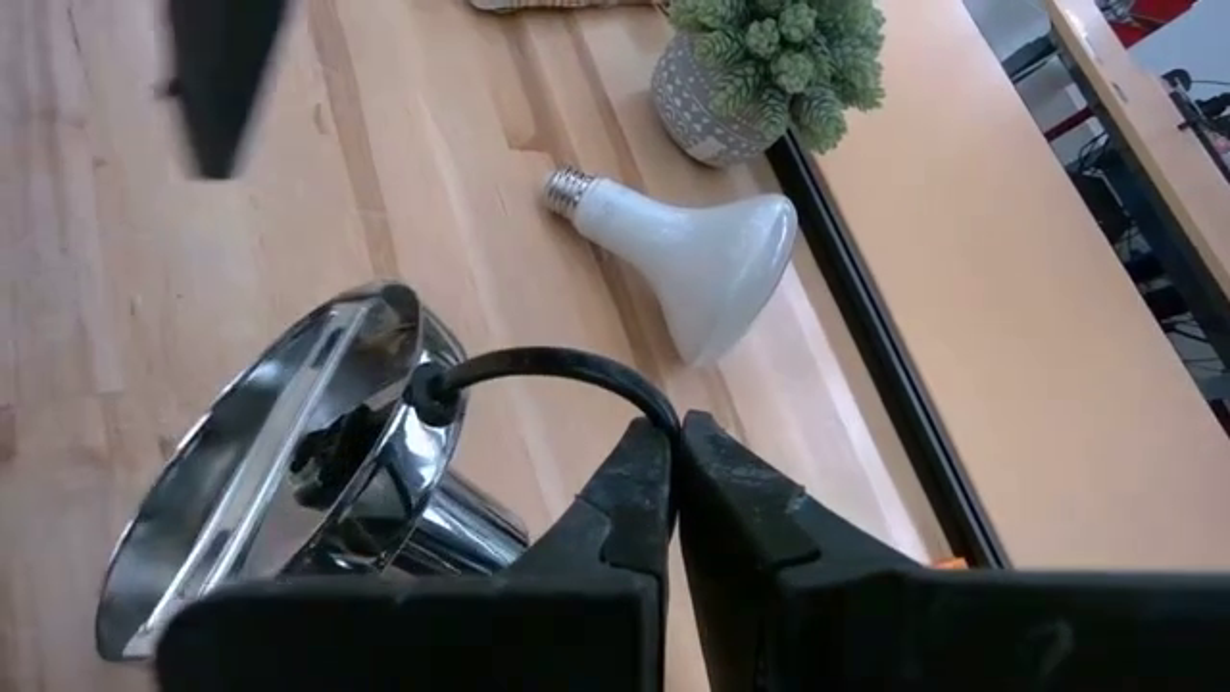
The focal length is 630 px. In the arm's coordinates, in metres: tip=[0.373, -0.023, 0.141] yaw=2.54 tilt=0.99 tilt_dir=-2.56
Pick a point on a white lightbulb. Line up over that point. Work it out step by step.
White lightbulb: pixel (683, 241)
Where the gripper would land: (429, 581)
Error right in the image ≈ 0.081 m
Error up in the image ≈ 0.150 m
Image right, in the arm's axes = (cos(yaw), sin(yaw)) = (cos(2.54), sin(2.54)) = (-0.824, 0.566)
Image up, in the arm's axes = (-sin(yaw), cos(yaw)) = (-0.566, -0.824)
Move = error right × image right + error up × image up = 0.081 × (-0.824, 0.566) + 0.150 × (-0.566, -0.824) = (-0.152, -0.078) m
Goal = tip + move = (0.373, -0.023) + (-0.152, -0.078) = (0.221, -0.101) m
Length of the move = √((-0.152)² + (-0.078)²) = 0.171 m
Already lined up (within 0.02 m)? 0.171 ≥ 0.02, so no
